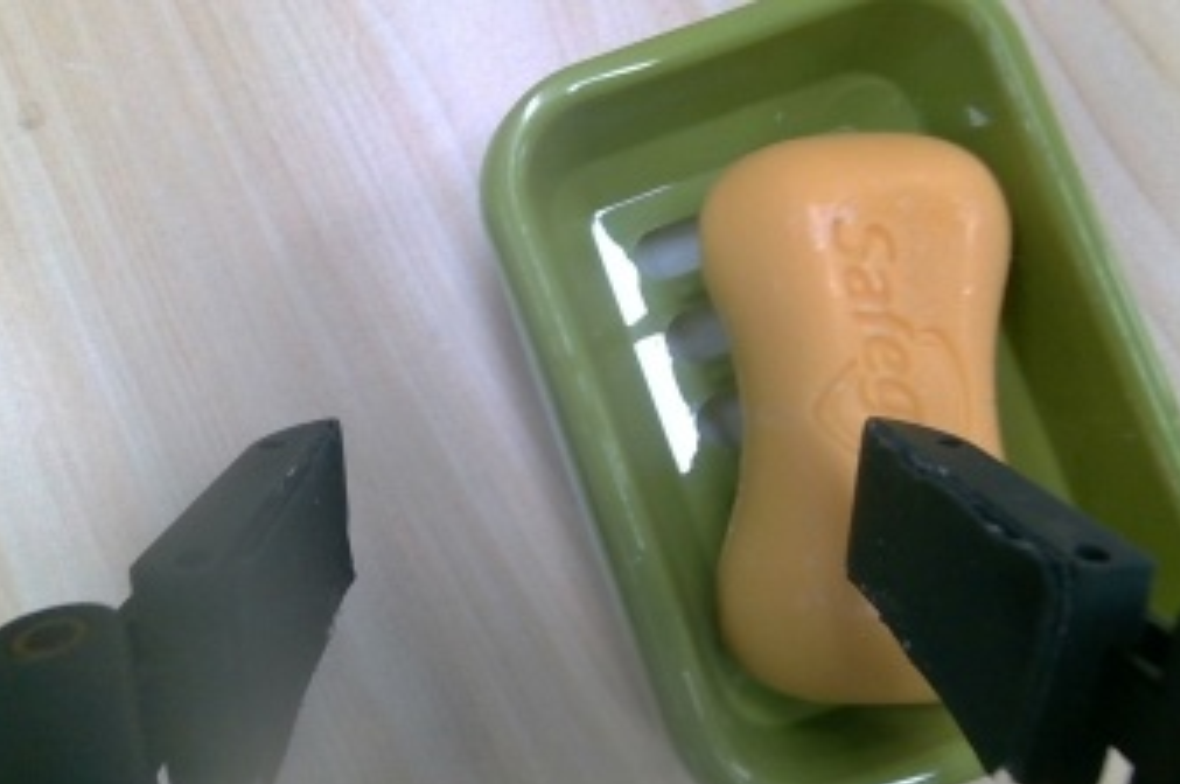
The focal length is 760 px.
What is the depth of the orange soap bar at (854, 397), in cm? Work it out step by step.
Actual size ≈ 9.1 cm
Edges: (854, 134), (854, 701)
Apparent size = 701 - 134 = 567 px
Distance from the camera = focal length * actual size / apparent size = 760 * 9.1 / 567 = 12.2 cm
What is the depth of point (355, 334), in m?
0.159
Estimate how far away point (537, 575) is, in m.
0.156
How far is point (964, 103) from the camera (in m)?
0.133
